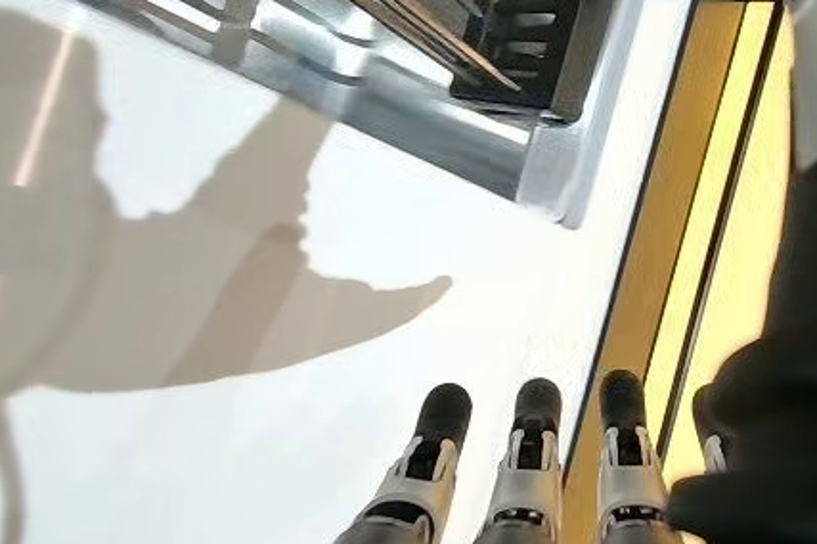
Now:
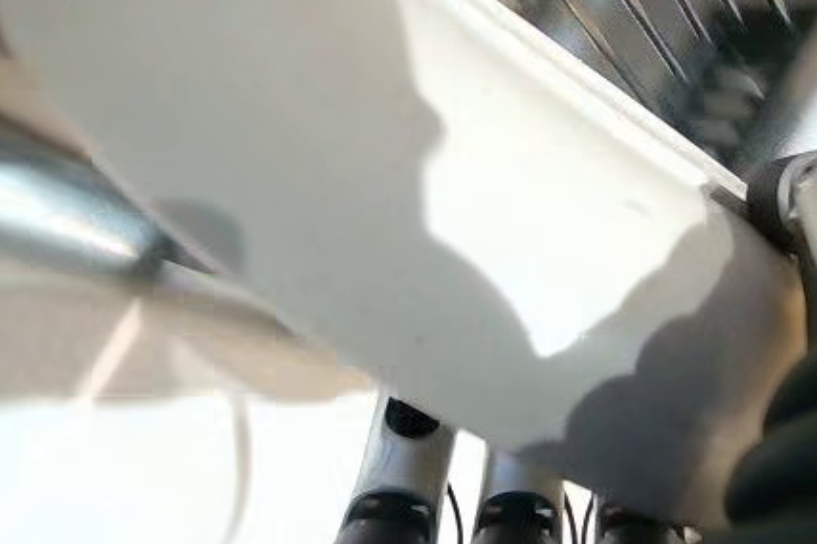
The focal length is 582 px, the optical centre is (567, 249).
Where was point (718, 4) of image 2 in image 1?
out of view
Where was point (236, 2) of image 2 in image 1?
out of view
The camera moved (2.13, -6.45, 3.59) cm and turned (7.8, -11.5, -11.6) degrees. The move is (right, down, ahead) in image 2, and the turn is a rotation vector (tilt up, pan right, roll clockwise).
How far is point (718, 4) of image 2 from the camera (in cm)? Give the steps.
Same point in image 1: out of view, so can't triangulate
Depth by eye ≈ 35.0 cm
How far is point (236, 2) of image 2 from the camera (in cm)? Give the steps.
Same point in image 1: out of view, so can't triangulate
Depth by eye ≈ 7.3 cm
